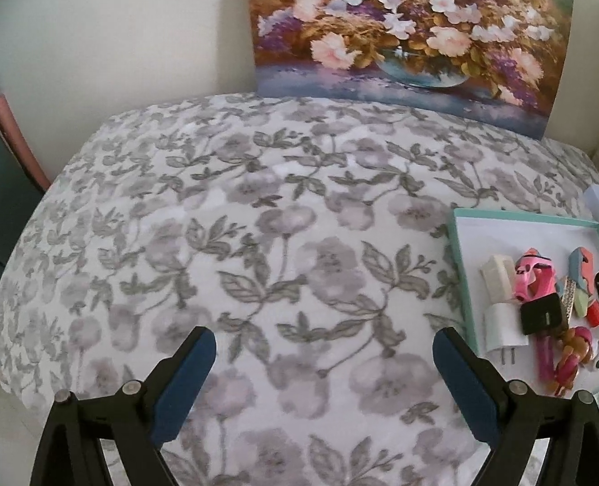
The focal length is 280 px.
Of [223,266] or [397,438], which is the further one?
[223,266]

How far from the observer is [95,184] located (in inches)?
16.65

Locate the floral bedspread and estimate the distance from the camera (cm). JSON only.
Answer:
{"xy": [279, 235], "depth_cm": 30.5}

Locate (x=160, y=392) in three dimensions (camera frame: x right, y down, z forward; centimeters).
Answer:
(-4.3, 4.5, 6.8)

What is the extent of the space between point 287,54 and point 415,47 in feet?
0.747

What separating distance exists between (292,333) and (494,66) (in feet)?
1.736

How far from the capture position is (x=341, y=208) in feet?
1.039

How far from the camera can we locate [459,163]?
1.128ft

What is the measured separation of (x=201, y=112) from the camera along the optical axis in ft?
1.633

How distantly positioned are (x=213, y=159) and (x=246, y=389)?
32.4 centimetres

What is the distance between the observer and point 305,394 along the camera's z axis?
21.1 cm

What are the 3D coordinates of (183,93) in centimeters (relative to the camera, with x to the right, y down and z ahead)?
(-29.7, -37.4, 58.0)

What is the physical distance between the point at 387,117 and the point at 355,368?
39.1cm

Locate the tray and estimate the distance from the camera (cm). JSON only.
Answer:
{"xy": [526, 217], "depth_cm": 25.4}

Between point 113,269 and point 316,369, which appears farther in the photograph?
point 113,269

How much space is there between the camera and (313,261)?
283 millimetres

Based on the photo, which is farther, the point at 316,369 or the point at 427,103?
the point at 427,103

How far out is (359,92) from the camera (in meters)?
0.448

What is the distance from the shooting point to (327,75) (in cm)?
43.7
